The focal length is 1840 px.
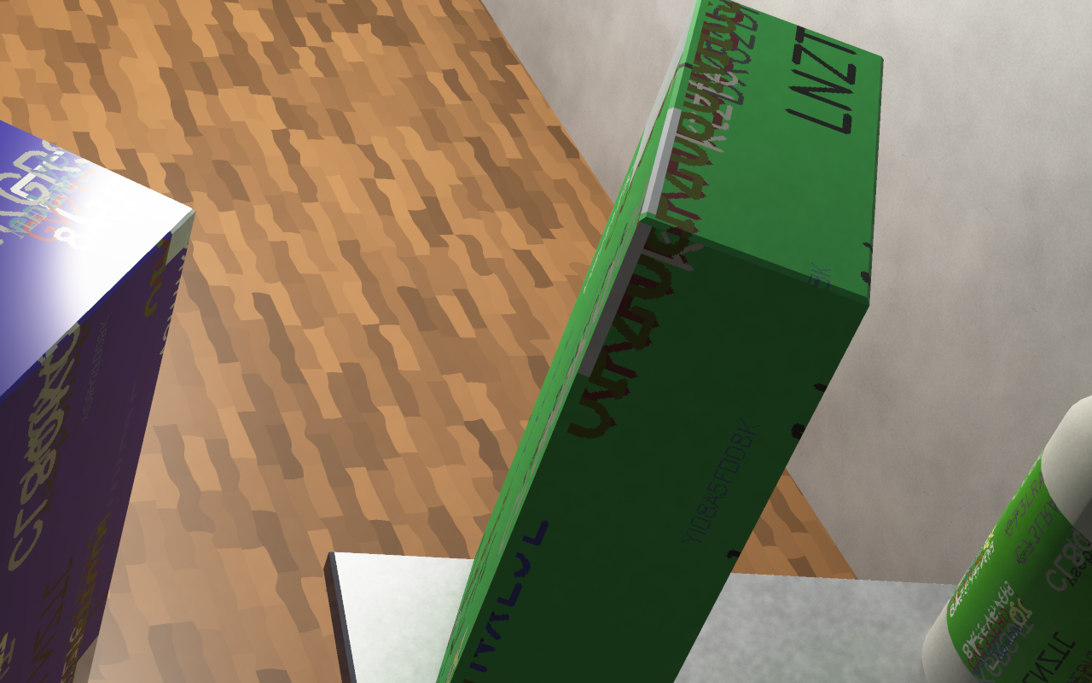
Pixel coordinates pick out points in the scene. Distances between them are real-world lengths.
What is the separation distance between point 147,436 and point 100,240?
0.848ft

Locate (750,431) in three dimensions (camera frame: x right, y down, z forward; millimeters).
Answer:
(34, 15, 302)

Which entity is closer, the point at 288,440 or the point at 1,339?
the point at 1,339

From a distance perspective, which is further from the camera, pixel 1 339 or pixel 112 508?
pixel 112 508

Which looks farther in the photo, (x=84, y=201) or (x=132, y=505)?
(x=132, y=505)

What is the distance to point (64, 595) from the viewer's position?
0.497m

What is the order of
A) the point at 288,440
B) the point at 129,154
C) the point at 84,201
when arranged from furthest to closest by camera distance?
1. the point at 129,154
2. the point at 288,440
3. the point at 84,201

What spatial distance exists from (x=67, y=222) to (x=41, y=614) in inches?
4.40

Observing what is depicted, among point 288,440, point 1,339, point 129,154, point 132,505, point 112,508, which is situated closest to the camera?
point 1,339

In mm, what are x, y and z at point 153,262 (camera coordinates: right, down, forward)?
(-95, -19, 444)

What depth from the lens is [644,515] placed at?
0.316 m

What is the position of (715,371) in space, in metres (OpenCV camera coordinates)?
(0.027, 0.005, 0.297)

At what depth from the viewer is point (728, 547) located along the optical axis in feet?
1.041

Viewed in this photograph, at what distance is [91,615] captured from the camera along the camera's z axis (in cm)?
53.4

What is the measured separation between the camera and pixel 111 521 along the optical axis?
1.671ft

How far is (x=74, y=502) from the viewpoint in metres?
0.468

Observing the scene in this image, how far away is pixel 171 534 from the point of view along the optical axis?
2.134ft

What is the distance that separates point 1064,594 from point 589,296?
14.7 centimetres

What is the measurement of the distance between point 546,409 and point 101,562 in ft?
0.688

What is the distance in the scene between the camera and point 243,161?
84.0 centimetres

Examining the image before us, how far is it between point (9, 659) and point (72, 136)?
0.389 meters

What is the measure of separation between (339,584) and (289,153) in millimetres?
460

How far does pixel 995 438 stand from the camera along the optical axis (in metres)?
0.671
